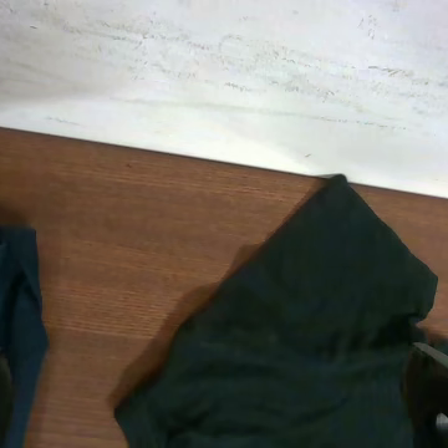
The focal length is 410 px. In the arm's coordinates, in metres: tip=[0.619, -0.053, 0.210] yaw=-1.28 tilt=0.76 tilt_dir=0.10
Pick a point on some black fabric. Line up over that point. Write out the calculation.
Black fabric: at (279, 377)
Spot straight below the gripper: (156, 350)
Gap right in the image ≈ 0.093 m
Gap up in the image ≈ -0.020 m
Image right, in the arm's axes = (cos(yaw), sin(yaw)) = (cos(-1.28), sin(-1.28)) = (0.287, -0.958)
Image up, in the arm's axes = (-sin(yaw), cos(yaw)) = (0.958, 0.287)
Move = gap right × image right + gap up × image up = 0.093 × (0.287, -0.958) + (-0.020) × (0.958, 0.287) = (0.008, -0.095) m
Goal = tip + move = (0.619, -0.053) + (0.008, -0.095) = (0.627, -0.148) m
Length of the move = √(0.008² + (-0.095)²) = 0.095 m
Lined up to begin with (within 0.02 m)? 0.095 ≥ 0.02, so no
